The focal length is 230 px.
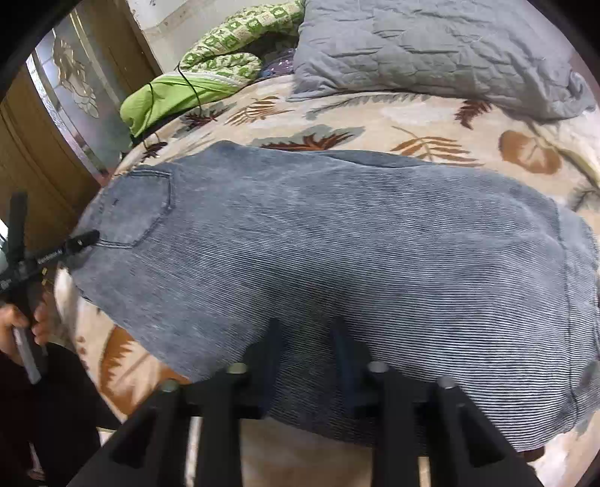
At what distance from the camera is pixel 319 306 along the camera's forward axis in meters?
0.122

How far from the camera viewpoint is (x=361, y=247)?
133 mm

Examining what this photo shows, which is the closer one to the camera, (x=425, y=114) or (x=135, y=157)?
(x=425, y=114)

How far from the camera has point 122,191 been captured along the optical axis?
226mm

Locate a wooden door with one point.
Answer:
(38, 142)

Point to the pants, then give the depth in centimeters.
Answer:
[337,243], 13.8 centimeters

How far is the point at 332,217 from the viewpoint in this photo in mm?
149

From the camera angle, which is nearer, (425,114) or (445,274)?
(445,274)

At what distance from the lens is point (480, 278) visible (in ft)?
0.336

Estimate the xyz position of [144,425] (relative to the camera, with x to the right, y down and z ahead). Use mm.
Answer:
(-50, 50, 45)

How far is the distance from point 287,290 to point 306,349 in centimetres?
3.6

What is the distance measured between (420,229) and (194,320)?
6.13 inches

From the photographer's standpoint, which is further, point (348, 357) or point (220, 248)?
point (220, 248)

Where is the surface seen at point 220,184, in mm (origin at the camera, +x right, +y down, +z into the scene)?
(-81, -77, 204)

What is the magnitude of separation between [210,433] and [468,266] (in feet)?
0.466

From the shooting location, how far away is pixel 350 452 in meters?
0.083

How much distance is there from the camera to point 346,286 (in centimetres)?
12.3

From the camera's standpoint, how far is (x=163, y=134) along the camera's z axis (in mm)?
429

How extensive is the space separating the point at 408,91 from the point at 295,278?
400 mm
